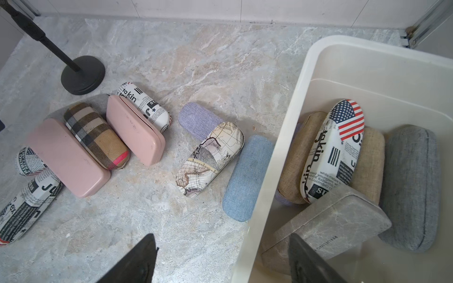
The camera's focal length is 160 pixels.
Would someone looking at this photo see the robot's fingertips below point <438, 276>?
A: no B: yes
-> A
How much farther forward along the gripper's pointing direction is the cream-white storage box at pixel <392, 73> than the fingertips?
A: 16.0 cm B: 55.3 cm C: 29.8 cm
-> A
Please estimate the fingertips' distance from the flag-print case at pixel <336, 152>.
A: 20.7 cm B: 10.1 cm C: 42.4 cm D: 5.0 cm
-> A
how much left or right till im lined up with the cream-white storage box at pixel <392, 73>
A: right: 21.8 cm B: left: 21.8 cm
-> A
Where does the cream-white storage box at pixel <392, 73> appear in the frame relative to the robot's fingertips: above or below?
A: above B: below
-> A
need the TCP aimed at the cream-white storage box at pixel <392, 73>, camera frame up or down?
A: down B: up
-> B
